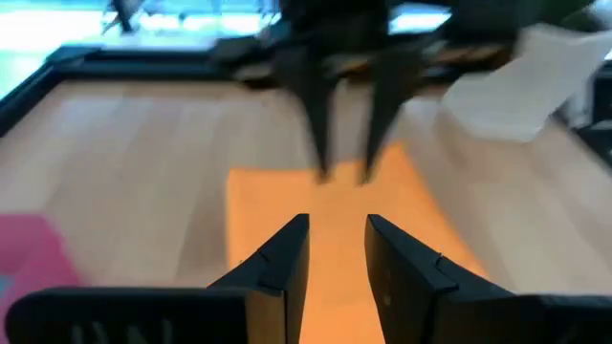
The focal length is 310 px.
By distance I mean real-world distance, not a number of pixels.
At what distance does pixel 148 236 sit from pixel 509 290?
31.0 cm

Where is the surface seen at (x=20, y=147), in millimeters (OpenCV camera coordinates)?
(-325, -31, 345)

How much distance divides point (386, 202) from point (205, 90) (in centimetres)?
30.3

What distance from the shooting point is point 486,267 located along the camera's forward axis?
0.265m

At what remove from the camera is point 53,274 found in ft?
0.691

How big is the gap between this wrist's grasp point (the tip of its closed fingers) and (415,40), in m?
0.124

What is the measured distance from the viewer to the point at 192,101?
424 mm

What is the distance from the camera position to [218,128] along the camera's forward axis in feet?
1.259

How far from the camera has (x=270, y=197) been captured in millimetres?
309

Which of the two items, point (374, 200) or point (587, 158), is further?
point (587, 158)

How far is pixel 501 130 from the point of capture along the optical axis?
0.376 meters

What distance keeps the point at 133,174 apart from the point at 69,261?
117 millimetres

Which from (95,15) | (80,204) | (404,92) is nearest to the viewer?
(404,92)

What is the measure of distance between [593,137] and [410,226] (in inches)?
12.36

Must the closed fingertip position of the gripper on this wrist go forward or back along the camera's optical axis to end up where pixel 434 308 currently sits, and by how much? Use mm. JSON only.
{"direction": "back", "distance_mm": 53}

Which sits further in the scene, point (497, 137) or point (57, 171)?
point (497, 137)

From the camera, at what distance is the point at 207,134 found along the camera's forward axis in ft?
1.232

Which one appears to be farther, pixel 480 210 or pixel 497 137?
pixel 497 137

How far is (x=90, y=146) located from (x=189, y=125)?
11.2 centimetres

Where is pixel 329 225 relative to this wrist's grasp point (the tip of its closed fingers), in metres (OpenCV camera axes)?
(0.009, 0.028, 0.179)

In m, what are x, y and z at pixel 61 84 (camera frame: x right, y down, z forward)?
(-0.356, -0.130, 0.441)

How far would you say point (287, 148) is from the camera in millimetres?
363

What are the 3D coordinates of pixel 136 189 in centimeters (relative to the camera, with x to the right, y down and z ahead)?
(-17.4, 1.5, 31.0)

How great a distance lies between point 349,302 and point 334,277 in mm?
23

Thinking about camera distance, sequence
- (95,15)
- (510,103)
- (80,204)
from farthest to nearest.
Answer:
(95,15), (510,103), (80,204)

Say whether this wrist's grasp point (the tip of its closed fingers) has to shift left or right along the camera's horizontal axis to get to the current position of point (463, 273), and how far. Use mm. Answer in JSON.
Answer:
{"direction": "right", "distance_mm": 22}

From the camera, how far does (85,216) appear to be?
0.937 feet
